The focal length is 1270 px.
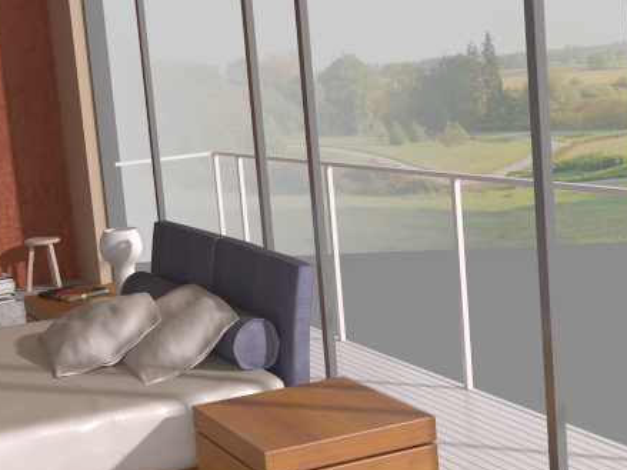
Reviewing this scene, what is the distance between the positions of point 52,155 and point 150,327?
4160 mm

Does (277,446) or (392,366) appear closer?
(277,446)

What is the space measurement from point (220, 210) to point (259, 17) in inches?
673

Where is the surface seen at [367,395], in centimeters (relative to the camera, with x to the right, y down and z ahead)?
(18, 52, 411)

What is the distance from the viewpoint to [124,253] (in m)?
6.13

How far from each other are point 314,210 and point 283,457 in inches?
75.3

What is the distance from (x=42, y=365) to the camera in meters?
4.91

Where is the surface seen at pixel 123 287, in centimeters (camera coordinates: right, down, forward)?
(-87, 24, 580)

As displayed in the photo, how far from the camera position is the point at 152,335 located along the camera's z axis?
187 inches

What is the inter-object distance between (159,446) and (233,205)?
2181 cm

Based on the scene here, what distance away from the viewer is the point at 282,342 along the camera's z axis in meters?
4.58

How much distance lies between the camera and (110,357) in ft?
15.6

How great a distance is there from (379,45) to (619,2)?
14.8 feet

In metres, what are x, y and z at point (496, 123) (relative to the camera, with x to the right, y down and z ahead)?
(3.48, -2.12, 24.35)

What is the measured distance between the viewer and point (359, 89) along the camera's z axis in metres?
24.9

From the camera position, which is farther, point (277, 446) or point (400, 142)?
point (400, 142)

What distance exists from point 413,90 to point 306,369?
806 inches

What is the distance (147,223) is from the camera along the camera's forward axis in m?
26.5

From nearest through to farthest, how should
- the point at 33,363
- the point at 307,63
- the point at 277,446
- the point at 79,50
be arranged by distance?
the point at 277,446
the point at 33,363
the point at 307,63
the point at 79,50

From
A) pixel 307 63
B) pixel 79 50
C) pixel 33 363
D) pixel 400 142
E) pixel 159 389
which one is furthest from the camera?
pixel 400 142

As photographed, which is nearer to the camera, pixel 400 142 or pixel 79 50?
pixel 79 50

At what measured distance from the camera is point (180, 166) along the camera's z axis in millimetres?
26115

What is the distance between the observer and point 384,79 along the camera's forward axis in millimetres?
24762
